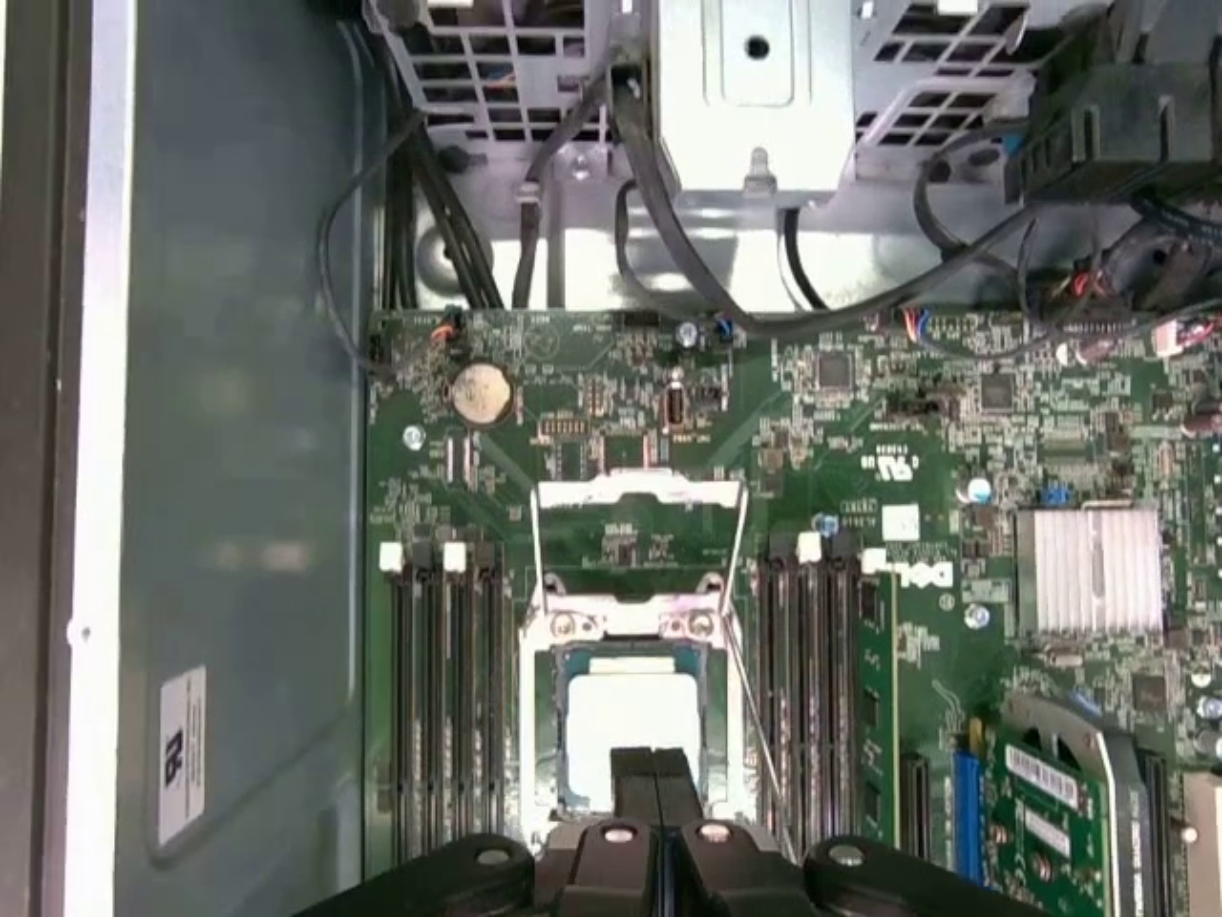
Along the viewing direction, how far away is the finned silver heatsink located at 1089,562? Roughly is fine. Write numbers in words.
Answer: two hundred fifty-five millimetres
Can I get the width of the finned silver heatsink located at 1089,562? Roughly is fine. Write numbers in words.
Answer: forty-eight millimetres
